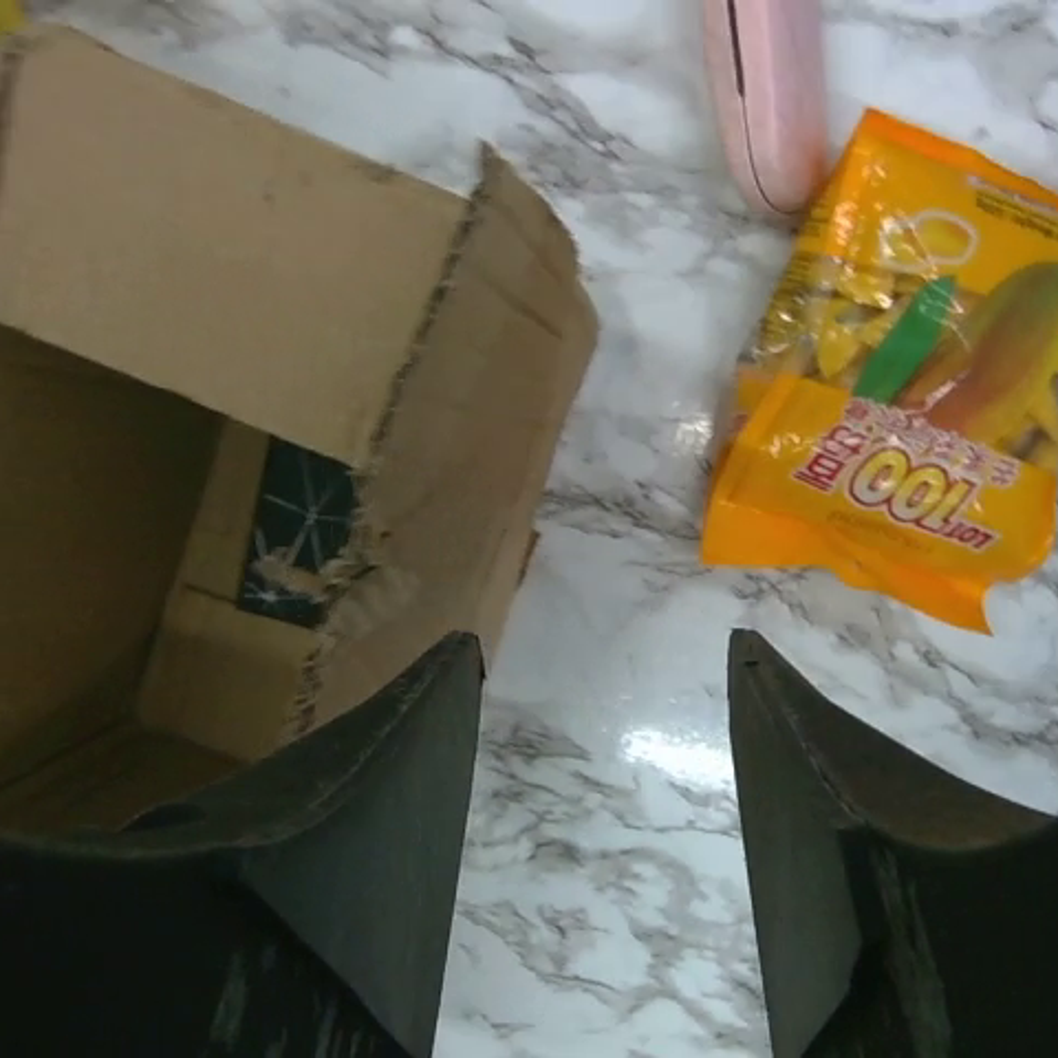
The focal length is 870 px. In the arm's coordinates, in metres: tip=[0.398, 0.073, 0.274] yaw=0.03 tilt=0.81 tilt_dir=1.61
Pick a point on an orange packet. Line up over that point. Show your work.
Orange packet: pixel (924, 364)
Spot straight below the gripper: (627, 544)
Gap right in the picture ≈ 0.112 m
Gap up in the picture ≈ 0.071 m
Picture right, in the arm's axes = (cos(yaw), sin(yaw)) = (cos(0.03), sin(0.03)) = (1.000, 0.030)
Picture up, in the arm's axes = (-sin(yaw), cos(yaw)) = (-0.030, 1.000)
Move = gap right · picture right + gap up · picture up = 0.112 · (1.000, 0.030) + 0.071 · (-0.030, 1.000) = (0.110, 0.074) m
New position = tip + move = (0.398, 0.073) + (0.110, 0.074) = (0.508, 0.147) m
Distance to move = √(0.110² + 0.074²) = 0.133 m
Already lined up (within 0.02 m)? 0.133 ≥ 0.02, so no
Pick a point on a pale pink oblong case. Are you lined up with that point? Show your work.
Pale pink oblong case: pixel (776, 137)
Spot straight below the gripper: (627, 544)
Gap right in the picture ≈ 0.067 m
Gap up in the picture ≈ 0.179 m
Picture right, in the arm's axes = (cos(yaw), sin(yaw)) = (cos(0.03), sin(0.03)) = (1.000, 0.030)
Picture up, in the arm's axes = (-sin(yaw), cos(yaw)) = (-0.030, 1.000)
Move = gap right · picture right + gap up · picture up = 0.067 · (1.000, 0.030) + 0.179 · (-0.030, 1.000) = (0.062, 0.181) m
New position = tip + move = (0.398, 0.073) + (0.062, 0.181) = (0.460, 0.254) m
Distance to move = √(0.062² + 0.181²) = 0.191 m
Lined up (within 0.02 m)? 0.191 ≥ 0.02, so no
